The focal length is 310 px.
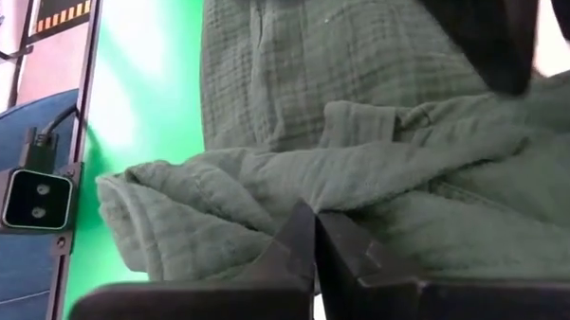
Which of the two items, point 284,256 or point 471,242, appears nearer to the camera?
point 284,256

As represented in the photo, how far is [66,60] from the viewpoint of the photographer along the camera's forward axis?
167.5 centimetres

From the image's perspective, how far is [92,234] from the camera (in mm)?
247

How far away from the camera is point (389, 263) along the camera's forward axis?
63mm

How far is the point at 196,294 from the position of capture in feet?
0.111

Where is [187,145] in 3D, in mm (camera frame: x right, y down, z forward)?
(-76, -11, 239)

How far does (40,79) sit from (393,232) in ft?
7.202

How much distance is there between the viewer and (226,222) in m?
0.117

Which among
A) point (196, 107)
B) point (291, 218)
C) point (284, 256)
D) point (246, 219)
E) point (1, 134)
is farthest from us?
point (1, 134)

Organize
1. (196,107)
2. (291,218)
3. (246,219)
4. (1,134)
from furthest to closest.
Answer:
(1,134) → (196,107) → (246,219) → (291,218)

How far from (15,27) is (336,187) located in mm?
2653

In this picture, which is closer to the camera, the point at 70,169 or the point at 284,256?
the point at 284,256

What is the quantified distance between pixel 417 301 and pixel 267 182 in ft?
0.287

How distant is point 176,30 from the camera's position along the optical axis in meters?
0.279

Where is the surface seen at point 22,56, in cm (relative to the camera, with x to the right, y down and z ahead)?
(-159.1, -62.8, 182.9)

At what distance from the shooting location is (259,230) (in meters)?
0.116

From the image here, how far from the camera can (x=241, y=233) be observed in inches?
4.48

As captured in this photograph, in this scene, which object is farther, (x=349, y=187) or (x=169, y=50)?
(x=169, y=50)

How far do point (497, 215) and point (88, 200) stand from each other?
0.286 m

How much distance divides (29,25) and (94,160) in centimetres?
232.7

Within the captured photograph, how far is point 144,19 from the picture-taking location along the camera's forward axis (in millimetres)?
299

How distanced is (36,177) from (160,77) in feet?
0.410

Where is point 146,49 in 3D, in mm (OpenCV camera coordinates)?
(-130, -104, 286)
